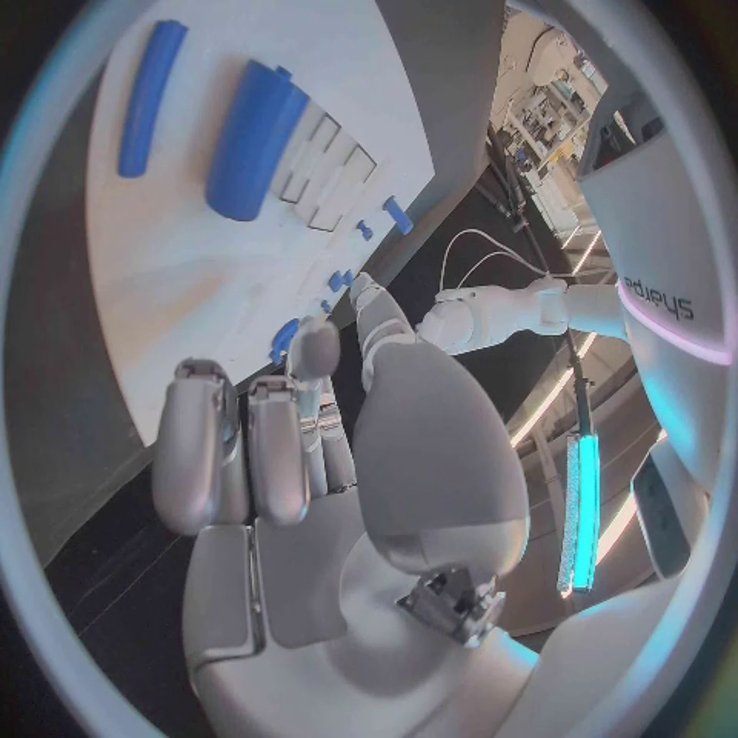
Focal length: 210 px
The z-distance from the camera to the surface at <320, 255> is 242 mm.
The camera is separated from the surface at <468, 339> by 375 mm.
Between the surface at <449, 183> and the surface at <202, 172>, the distance is 485 mm.
In this image, the surface at <449, 183> is behind the surface at <223, 168> by roughly 309 mm.
Of the surface at <323, 199> and the surface at <202, 172>, the shallower in depth is the surface at <202, 172>.
The surface at <468, 312> appears at a camera distance of 367 mm.
